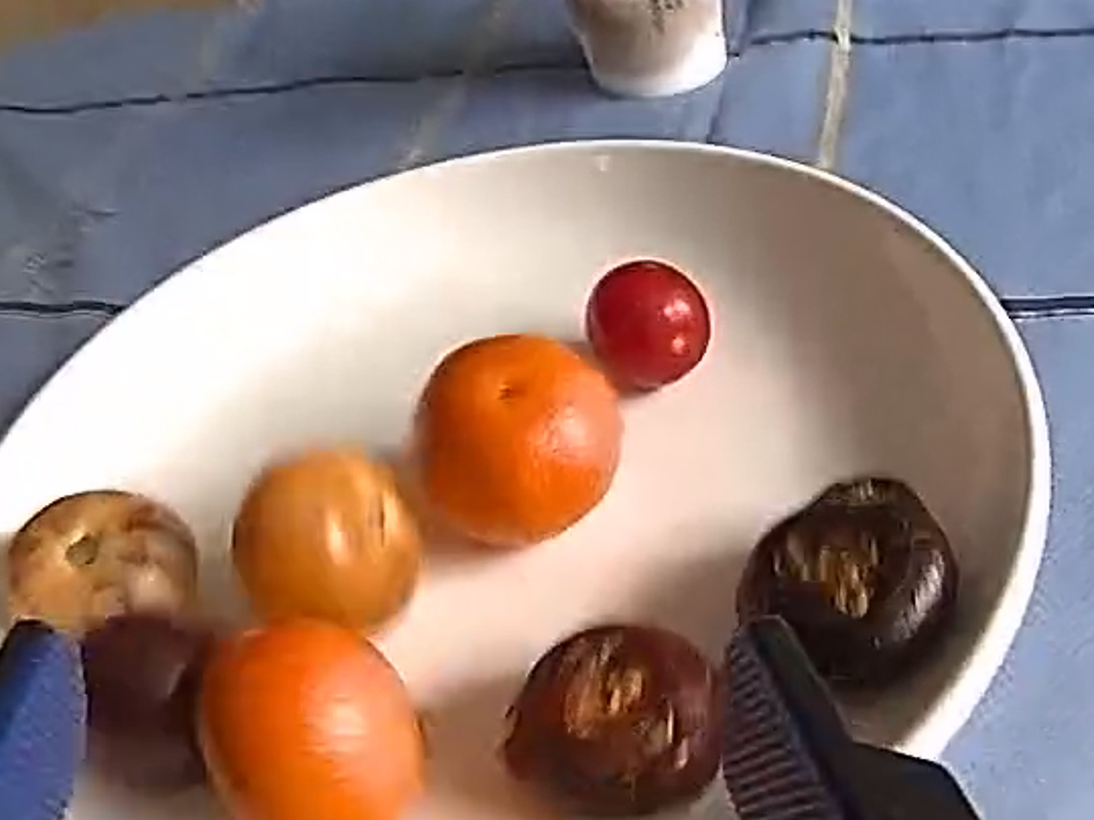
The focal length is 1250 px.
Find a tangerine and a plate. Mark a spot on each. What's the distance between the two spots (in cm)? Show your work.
Tangerine: at (516, 429), depth ~ 26.3 cm
Plate: at (855, 356), depth ~ 28.8 cm
Gap in the image plane ~ 8.6 cm
Depth gap = 28.8 - 26.3 = 2.5 cm
Total distance = sqrt(gap in the image plane**2 + depth gap**2) = sqrt(8.6**2 + 2.5**2) = 9.0 cm
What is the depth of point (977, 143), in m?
0.369
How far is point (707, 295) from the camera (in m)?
0.329
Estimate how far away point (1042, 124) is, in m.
0.365
